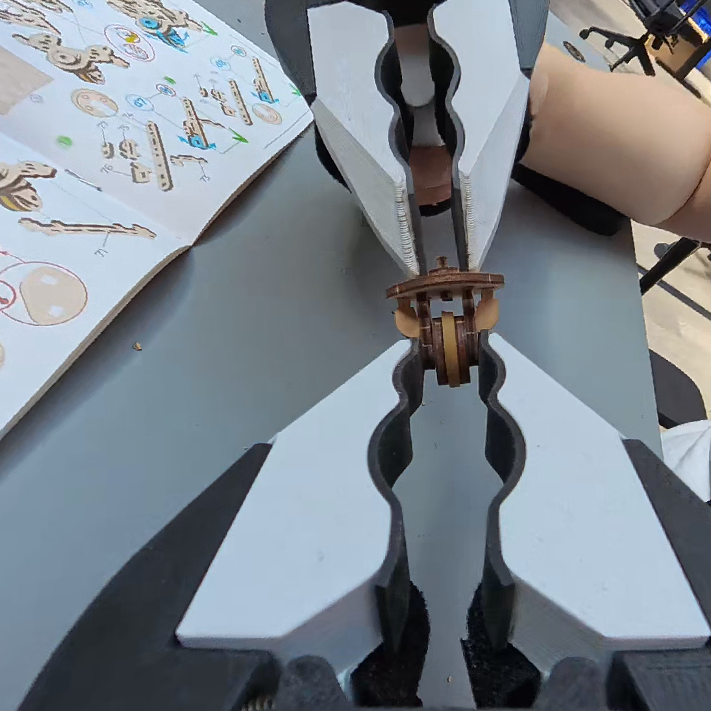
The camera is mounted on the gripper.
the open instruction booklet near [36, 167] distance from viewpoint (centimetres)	20.7
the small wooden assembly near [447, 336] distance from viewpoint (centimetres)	13.4
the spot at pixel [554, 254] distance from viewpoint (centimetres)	34.2
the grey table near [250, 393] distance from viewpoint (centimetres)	19.7
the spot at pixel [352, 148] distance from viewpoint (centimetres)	15.4
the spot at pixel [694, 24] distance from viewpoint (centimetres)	376.0
